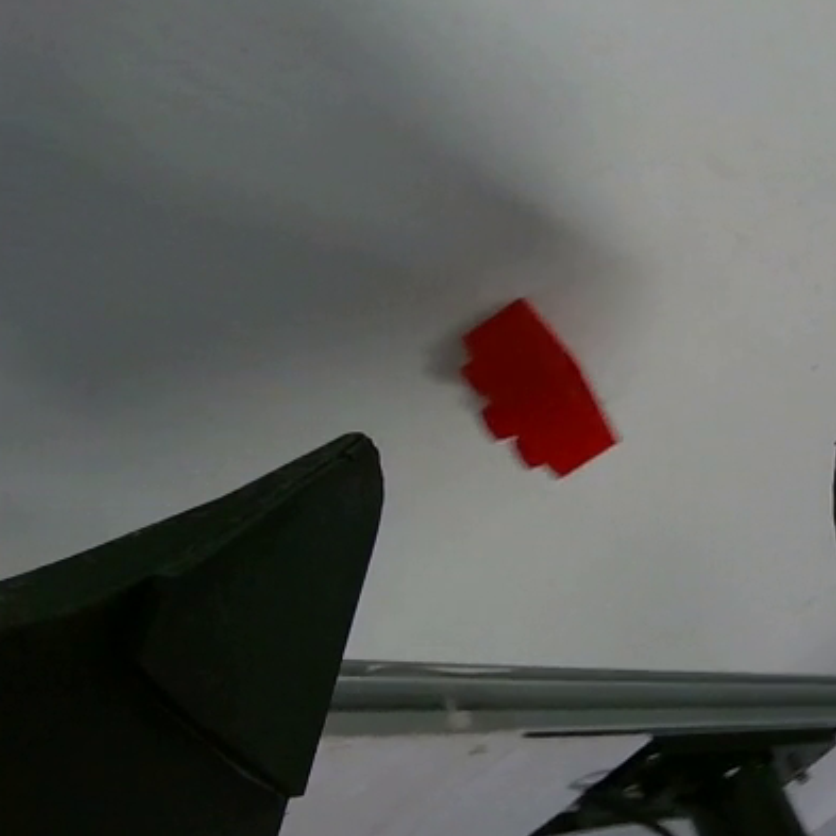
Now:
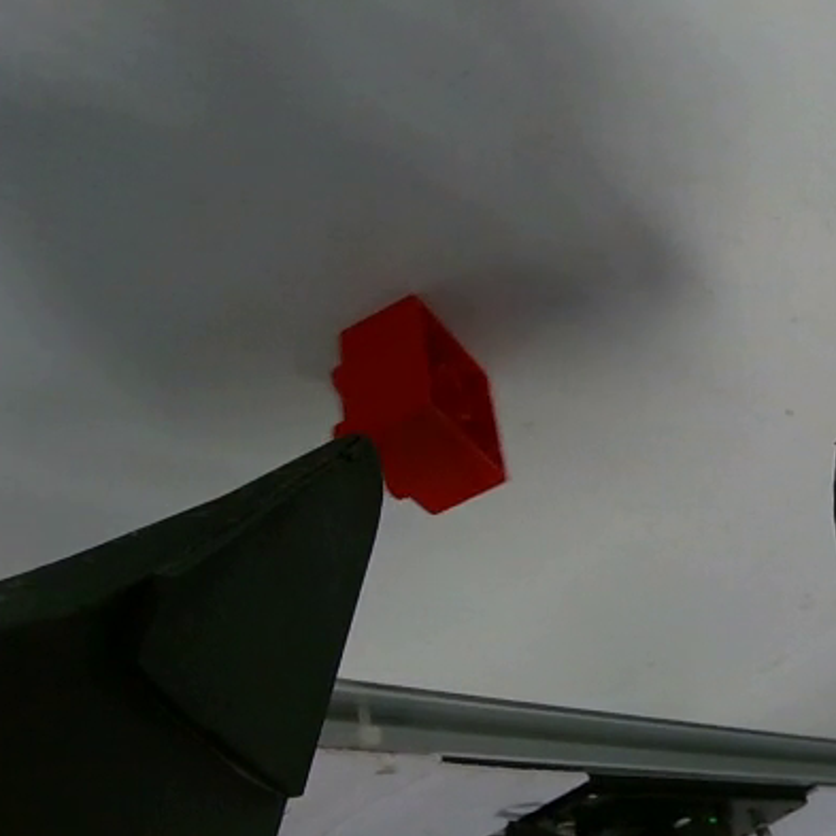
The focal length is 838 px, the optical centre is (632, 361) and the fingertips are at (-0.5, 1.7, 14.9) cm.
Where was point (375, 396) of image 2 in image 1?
[502, 385]
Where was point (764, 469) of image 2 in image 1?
[796, 421]
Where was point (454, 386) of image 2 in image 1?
[561, 371]
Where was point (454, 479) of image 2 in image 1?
[573, 447]
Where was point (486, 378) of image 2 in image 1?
[578, 364]
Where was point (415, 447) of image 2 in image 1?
[540, 424]
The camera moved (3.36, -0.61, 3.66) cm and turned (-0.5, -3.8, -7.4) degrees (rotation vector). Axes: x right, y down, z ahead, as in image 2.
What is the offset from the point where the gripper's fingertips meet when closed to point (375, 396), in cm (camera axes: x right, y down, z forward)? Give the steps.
In image 1: (502, 385)
Lens distortion: small
With the camera's turn undone = (502, 385) rotated by (0.5, 3.8, 7.4) degrees = (557, 364)
Shift in x = 557 - 375 = 182 px
Pixels from centre = 557 - 632 = -75 px
Depth = (focal length * move right - pixels from centre * move ahead) / shift = (838 * 3.36 - (-75) * 3.66) / 182 = (2815.68 - (-274.5)) / 182 = 3090.18 / 182 = 17.0 cm
Right of the camera = (x - centre x) * depth / focal length = (375 - 632) * 17.0 / 838 = -5.2 cm
Down from the camera = (y - centre y) * depth / focal length = (396 - 361) * 17.0 / 838 = 0.7 cm
From the fingertips = (right, down, depth) - fingertips = (-5.2, 0.7, 17.0) - (-0.5, 1.7, 14.9) = (-4.7, -1.0, 2.1) cm
Would closing now pinch that exact spot? no
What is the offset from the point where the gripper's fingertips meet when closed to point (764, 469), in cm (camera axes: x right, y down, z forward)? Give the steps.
In image 1: (796, 421)
Lens distortion: small
With the camera's turn undone = (796, 421) rotated by (0.5, 3.8, 7.4) degrees = (845, 439)
Shift in x = 845 - 764 = 81 px
Pixels from centre = 845 - 632 = 213 px
Depth = (focal length * move right - pixels from centre * move ahead) / shift = (838 * 3.36 - 213 * 3.66) / 81 = (2815.68 - 779.58) / 81 = 2036.1 / 81 = 25.1 cm
Right of the camera = (x - centre x) * depth / focal length = (764 - 632) * 25.1 / 838 = 4.0 cm
Down from the camera = (y - centre y) * depth / focal length = (469 - 361) * 25.1 / 838 = 3.2 cm
From the fingertips = (right, down, depth) - fingertips = (4.0, 3.2, 25.1) - (-0.5, 1.7, 14.9) = (4.5, 1.5, 10.2) cm
Would closing now pinch that exact spot? no
